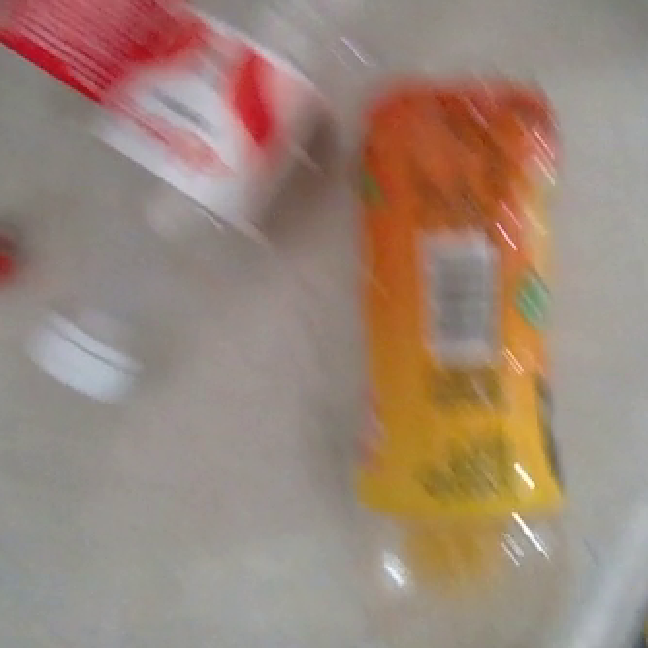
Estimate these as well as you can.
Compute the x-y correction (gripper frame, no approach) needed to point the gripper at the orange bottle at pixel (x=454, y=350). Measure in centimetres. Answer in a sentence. Move the gripper 4.1 cm right and 2.9 cm down.
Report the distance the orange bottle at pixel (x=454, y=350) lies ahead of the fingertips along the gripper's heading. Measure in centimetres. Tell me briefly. 11.6 cm.
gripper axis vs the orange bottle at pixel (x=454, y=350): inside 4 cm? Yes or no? No.
